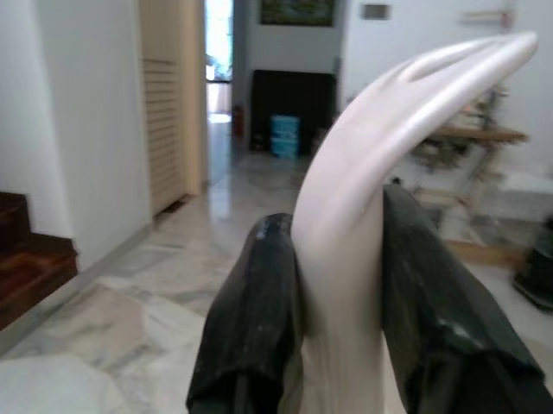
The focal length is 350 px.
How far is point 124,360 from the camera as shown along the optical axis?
1042 millimetres

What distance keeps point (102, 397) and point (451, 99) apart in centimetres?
114.9

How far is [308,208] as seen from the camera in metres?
0.071

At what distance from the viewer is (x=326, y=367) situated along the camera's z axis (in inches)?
3.19

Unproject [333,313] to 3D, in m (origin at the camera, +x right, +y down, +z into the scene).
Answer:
(0.012, 0.024, 0.075)

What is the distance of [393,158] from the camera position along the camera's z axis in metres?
0.062

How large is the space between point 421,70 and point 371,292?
4.6cm

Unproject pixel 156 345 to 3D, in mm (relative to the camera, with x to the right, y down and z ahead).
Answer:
(-381, 458, 1102)

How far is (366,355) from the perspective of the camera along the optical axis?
0.081m

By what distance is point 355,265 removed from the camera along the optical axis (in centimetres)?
6.9

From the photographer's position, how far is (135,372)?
1.010 m

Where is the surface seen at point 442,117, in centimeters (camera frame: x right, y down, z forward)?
(3.0, -1.5, 6.3)

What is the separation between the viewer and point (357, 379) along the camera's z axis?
8.4 cm

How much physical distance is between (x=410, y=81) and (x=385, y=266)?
1.45 inches

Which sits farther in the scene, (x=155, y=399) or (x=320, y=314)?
(x=155, y=399)

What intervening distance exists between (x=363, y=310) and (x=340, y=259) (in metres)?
0.015

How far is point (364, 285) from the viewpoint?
72mm

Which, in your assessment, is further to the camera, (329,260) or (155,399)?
(155,399)

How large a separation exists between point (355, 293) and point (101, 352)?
1217 mm
